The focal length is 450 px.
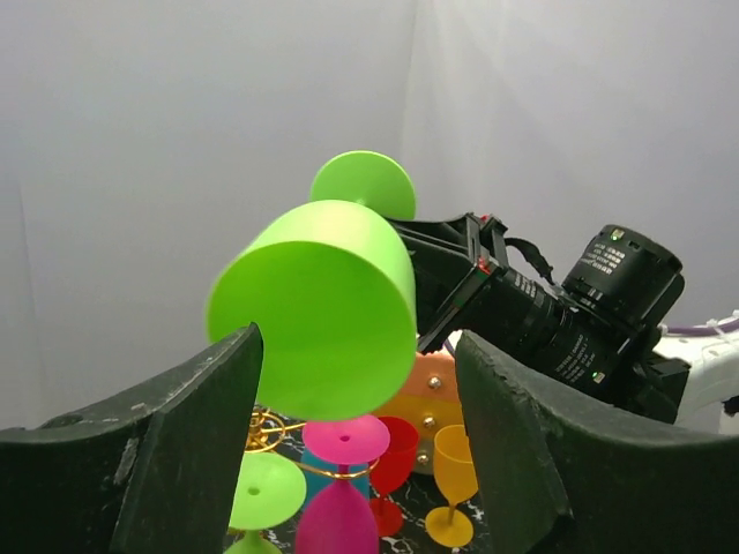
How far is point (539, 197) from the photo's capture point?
850 mm

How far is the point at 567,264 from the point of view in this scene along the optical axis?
33.02 inches

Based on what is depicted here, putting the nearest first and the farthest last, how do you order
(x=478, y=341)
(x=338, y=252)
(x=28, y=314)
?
(x=478, y=341)
(x=338, y=252)
(x=28, y=314)

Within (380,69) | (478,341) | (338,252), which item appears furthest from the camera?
(380,69)

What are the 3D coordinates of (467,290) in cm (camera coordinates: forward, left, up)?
(26.8, -6.3, -0.6)

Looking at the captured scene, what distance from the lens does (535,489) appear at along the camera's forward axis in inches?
3.11

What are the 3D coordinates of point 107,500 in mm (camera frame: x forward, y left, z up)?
(62, 35, -31)

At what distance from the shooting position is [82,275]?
0.710 m

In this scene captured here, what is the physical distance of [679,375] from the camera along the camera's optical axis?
318mm

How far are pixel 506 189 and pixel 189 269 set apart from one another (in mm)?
631

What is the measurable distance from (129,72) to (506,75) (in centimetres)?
65.3

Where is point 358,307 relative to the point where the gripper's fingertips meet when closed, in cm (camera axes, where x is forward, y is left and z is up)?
(1.2, -0.1, 0.9)

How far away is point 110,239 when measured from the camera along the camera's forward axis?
72.6cm

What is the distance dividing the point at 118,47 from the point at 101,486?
786mm

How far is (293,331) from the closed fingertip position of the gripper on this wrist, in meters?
0.029

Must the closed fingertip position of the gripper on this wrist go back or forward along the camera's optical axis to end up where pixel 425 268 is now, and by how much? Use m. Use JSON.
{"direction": "forward", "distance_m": 0.119}

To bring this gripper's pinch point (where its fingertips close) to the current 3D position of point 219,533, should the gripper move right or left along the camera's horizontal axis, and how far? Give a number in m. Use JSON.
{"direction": "left", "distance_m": 0.033}

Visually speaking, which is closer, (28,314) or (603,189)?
(28,314)

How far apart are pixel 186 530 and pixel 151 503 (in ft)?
0.063

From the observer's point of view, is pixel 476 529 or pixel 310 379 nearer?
pixel 310 379

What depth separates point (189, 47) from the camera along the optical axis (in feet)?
2.412

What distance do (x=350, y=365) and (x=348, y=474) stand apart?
0.732ft

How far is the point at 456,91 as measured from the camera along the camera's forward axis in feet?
3.077

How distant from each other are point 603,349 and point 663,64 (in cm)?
59.0

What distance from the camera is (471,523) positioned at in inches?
28.20

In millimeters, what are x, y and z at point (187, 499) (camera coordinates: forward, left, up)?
(89, 35, -44)

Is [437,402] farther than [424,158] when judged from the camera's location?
No
